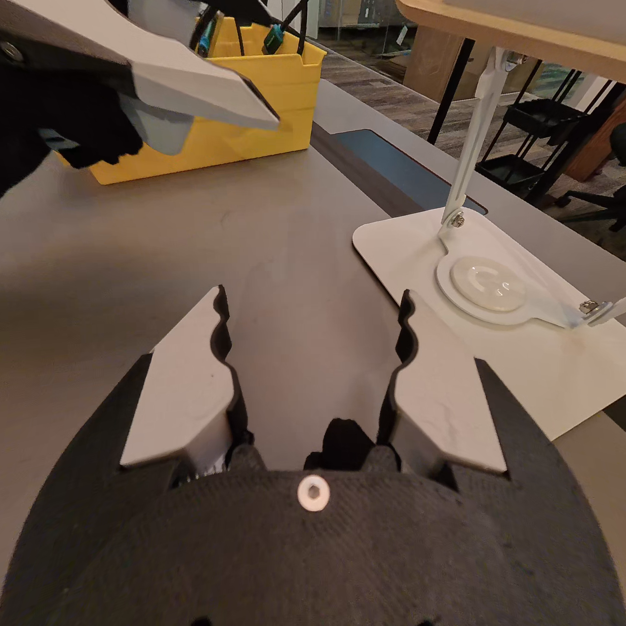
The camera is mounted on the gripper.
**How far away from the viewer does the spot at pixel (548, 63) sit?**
359.5 centimetres

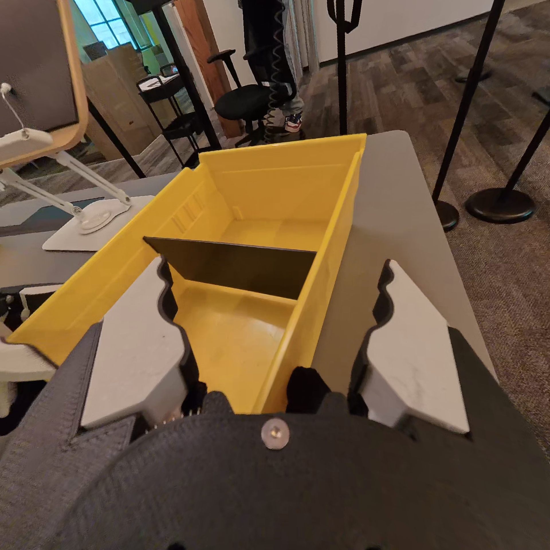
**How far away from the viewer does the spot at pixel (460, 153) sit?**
142.3 centimetres

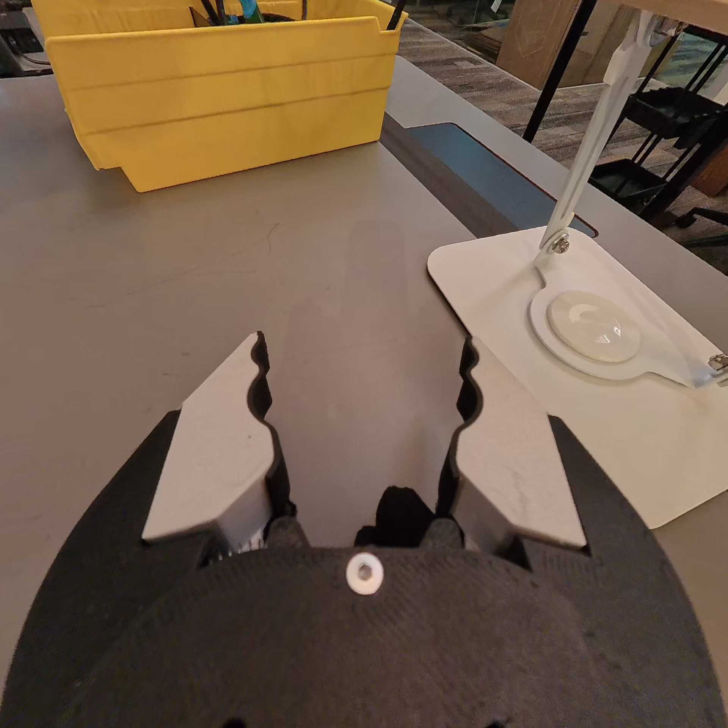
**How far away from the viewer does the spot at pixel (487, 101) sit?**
226.6 centimetres

